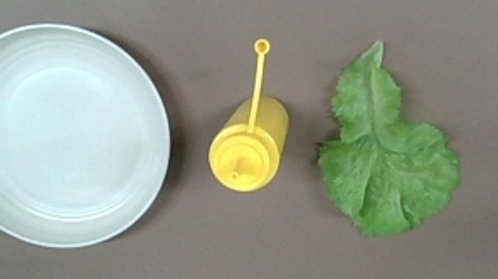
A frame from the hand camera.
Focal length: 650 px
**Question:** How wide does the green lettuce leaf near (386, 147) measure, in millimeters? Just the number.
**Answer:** 94

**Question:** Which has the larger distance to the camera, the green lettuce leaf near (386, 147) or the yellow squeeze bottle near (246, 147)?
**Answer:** green lettuce leaf

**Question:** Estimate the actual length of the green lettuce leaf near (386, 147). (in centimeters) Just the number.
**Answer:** 14.2

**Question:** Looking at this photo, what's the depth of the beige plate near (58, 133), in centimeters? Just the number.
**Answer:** 58.3

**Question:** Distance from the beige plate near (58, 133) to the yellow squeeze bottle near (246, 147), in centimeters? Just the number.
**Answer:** 23.8

